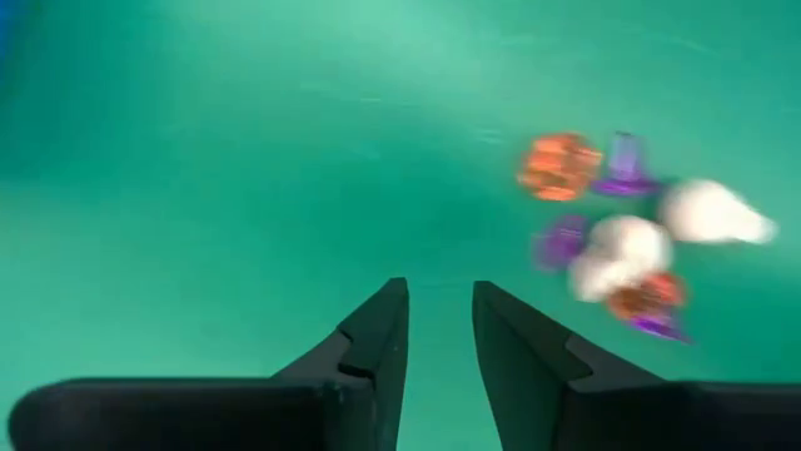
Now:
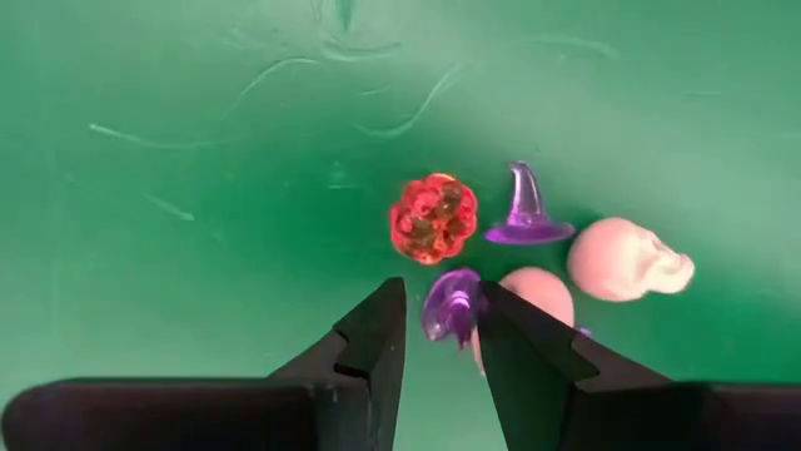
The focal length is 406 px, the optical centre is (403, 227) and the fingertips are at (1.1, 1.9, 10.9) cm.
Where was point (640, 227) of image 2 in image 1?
[722, 188]
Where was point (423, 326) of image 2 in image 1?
[537, 258]
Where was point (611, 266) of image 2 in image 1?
[698, 214]
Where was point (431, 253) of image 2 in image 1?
[552, 193]
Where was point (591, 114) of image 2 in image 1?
[685, 95]
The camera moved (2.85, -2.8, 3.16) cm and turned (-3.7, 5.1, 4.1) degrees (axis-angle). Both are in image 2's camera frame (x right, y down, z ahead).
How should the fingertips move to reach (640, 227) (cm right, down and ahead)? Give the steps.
In image 1: (722, 188)
Lens distortion: small
Corrected for the turn = (722, 188) rotated by (3.7, -5.1, -4.1) degrees = (666, 144)
Disparity in y = 144 − 227 = -83 px
Pixels from centre = 144 − 227 = -83 px
Depth = (focal length × move down − pixels from centre × move ahead) ÷ disparity = (406 × (-2.8) − (-83) × 3.16) ÷ (-83) = (-1136.8 − (-262.28)) ÷ (-83) = -874.52 ÷ (-83) = 10.5 cm
Right of the camera = (x − centre x) × depth ÷ focal length = (640 − 403) × 10.5 ÷ 406 = 6.1 cm
Down from the camera = (y − centre y) × depth ÷ focal length = (227 − 227) × 10.5 ÷ 406 = 0.0 cm
Offset = (right, down, depth) − fingertips = (6.1, 0.0, 10.5) − (1.1, 1.9, 10.9) = (5.0, -1.9, -0.4) cm
Between the fingers? no
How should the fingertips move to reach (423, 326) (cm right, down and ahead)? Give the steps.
In image 1: (537, 258)
Lens distortion: small
Corrected for the turn = (537, 258) rotated by (3.7, -5.1, -4.1) degrees = (499, 223)
Disparity in y = 223 − 326 = -103 px
Pixels from centre = 223 − 227 = -4 px
Depth = (focal length × move down − pixels from centre × move ahead) ÷ disparity = (406 × (-2.8) − (-4) × 3.16) ÷ (-103) = (-1136.8 − (-12.64)) ÷ (-103) = -1124.16 ÷ (-103) = 10.9 cm
Right of the camera = (x − centre x) × depth ÷ focal length = (423 − 403) × 10.9 ÷ 406 = 0.5 cm
Down from the camera = (y − centre y) × depth ÷ focal length = (326 − 227) × 10.9 ÷ 406 = 2.7 cm
Offset = (right, down, depth) − fingertips = (0.5, 2.7, 10.9) − (1.1, 1.9, 10.9) = (-0.6, 0.8, 0.0) cm
Between the fingers? yes
